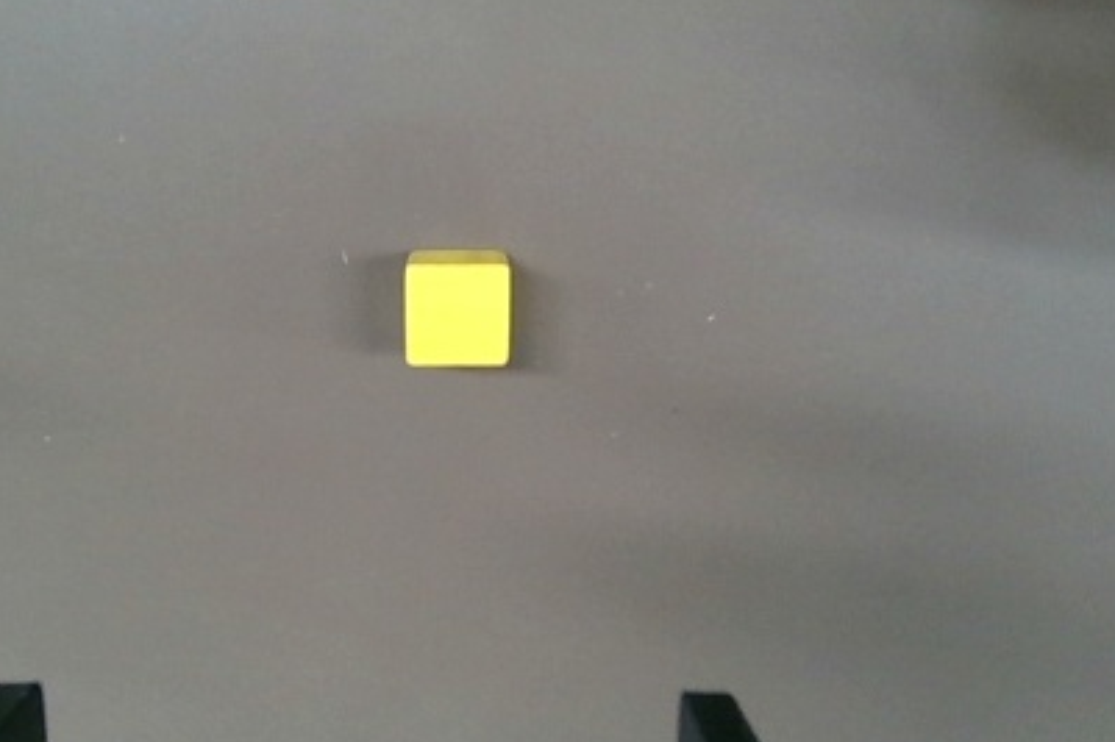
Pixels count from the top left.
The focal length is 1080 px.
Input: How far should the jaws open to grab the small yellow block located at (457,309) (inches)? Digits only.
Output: 2.0
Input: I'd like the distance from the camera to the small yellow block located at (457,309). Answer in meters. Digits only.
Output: 0.515
